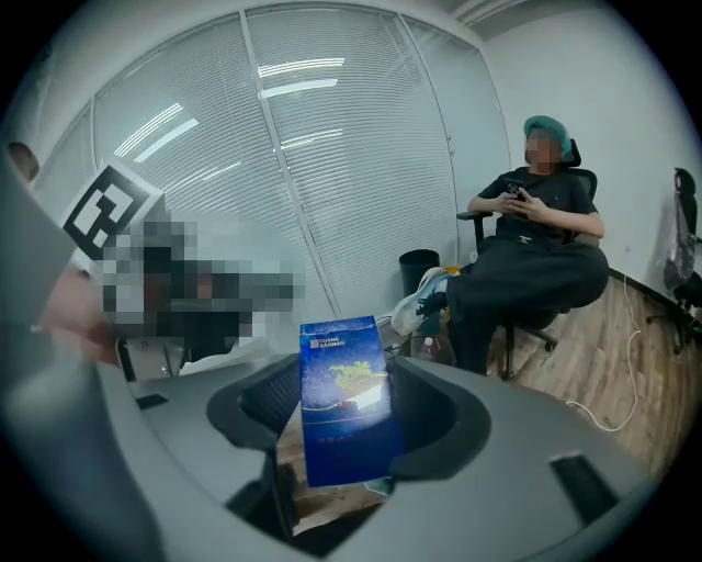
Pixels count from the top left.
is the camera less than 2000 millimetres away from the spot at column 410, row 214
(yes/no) yes
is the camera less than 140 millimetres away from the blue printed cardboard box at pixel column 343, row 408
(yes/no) yes
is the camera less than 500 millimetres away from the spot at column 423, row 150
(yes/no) no
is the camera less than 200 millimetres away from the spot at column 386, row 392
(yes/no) yes
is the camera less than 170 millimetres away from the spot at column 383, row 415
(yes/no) yes
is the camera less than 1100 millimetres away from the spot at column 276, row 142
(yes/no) yes
